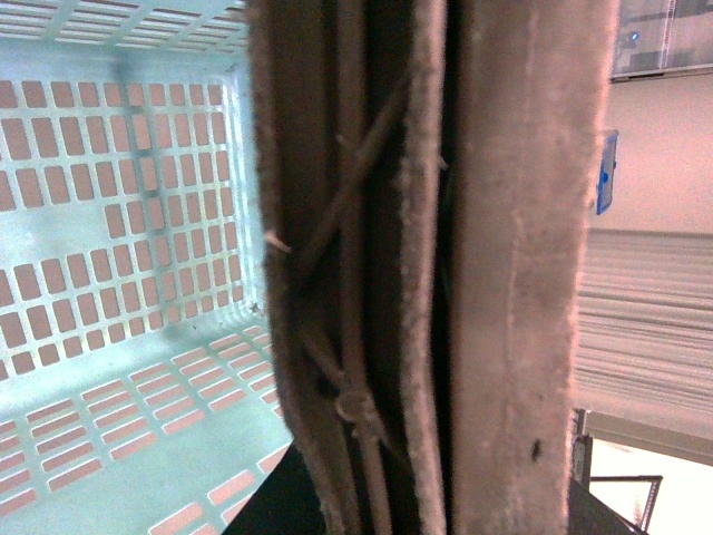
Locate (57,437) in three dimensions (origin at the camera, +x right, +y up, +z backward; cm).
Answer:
(-18.5, -10.1, -27.2)

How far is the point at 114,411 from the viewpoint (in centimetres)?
29.3

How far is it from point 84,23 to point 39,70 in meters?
0.05

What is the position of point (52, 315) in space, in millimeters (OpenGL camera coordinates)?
(-201, -28, -291)

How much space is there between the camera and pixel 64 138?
26.9 cm

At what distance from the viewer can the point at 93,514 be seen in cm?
22.9

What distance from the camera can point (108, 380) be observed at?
1.053ft

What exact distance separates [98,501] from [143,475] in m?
0.02

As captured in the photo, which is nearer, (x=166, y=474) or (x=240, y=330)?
(x=166, y=474)

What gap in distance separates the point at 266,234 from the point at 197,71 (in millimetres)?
297

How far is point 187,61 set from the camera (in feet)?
0.98

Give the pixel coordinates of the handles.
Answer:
(367, 269)

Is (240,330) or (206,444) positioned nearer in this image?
(206,444)

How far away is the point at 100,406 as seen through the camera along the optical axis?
0.975 feet

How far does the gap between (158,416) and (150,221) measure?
0.14 metres

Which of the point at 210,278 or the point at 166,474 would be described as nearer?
the point at 166,474

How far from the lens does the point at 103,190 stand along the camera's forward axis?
0.29 m

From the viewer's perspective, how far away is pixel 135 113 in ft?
0.95

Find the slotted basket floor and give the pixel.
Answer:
(124, 246)
